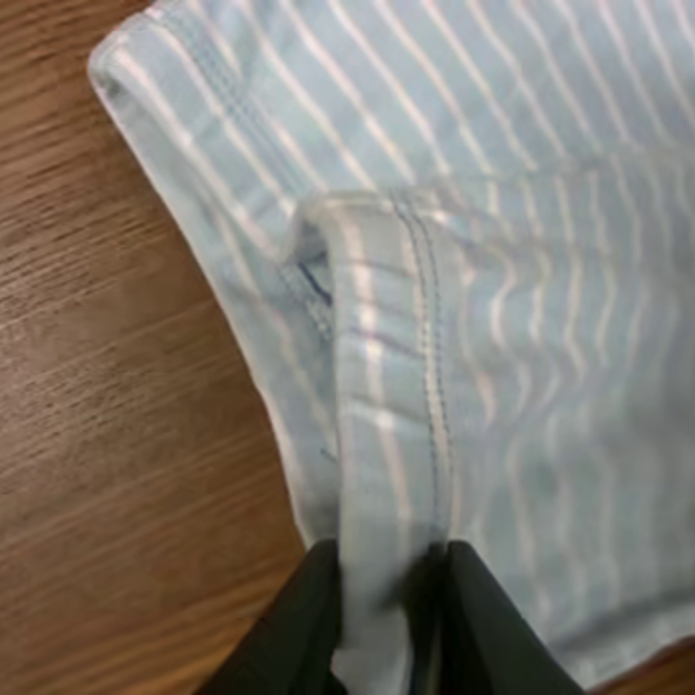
### In the direction the gripper is pointing, how far off is the striped cloth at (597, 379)?
Options: 137 mm | 84 mm
84 mm

### What is the lateral distance, with direction, from the gripper tips to the striped cloth?
Options: right by 56 mm | left by 56 mm
right by 56 mm

